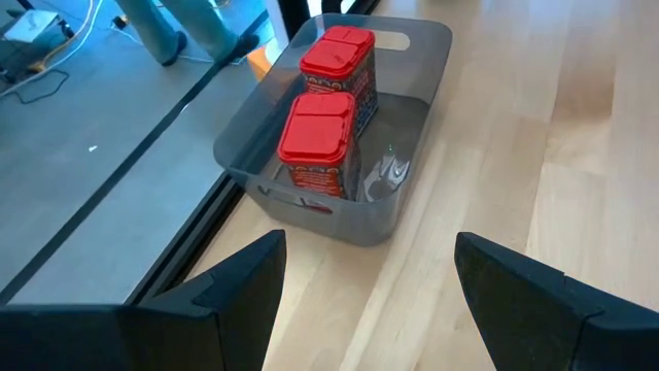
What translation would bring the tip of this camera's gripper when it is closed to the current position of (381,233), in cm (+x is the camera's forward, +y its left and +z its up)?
(14.1, -2.7, -1.4)

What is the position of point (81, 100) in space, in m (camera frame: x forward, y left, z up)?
(1.948, 1.480, 0.522)

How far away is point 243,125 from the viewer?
265 millimetres

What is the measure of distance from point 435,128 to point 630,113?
177 mm

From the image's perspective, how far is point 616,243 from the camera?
245 mm

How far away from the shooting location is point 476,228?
0.27 m

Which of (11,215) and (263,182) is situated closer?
(263,182)

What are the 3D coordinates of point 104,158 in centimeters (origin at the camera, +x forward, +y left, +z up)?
(164.3, 113.3, 15.3)

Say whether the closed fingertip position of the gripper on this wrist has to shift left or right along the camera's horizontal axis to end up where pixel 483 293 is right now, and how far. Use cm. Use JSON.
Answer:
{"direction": "right", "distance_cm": 3.0}

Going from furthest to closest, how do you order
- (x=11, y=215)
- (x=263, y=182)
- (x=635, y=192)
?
(x=11, y=215) → (x=635, y=192) → (x=263, y=182)

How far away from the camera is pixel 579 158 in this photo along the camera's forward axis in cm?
28.9

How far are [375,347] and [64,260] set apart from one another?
5.175ft

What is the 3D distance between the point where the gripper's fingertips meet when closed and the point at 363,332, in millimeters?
153

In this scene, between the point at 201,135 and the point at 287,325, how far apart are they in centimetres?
156.1

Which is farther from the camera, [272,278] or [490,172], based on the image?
[490,172]

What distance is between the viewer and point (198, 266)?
0.28 m

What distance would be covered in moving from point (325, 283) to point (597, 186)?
0.24 metres

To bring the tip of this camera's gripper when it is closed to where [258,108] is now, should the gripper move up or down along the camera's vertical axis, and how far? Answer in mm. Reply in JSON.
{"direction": "up", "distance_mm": 86}

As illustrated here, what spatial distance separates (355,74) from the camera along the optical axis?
0.28 m

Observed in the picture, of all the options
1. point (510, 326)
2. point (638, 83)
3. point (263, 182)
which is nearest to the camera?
point (510, 326)

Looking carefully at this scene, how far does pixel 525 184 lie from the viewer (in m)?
0.28

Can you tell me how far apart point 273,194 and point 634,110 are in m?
0.34

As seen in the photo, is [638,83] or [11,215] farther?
[11,215]

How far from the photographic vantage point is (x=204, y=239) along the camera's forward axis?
0.29 meters

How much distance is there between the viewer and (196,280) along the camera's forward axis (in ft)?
0.23

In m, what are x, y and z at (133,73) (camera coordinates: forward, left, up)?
(2.036, 1.227, 0.710)

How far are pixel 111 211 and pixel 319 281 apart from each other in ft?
4.97
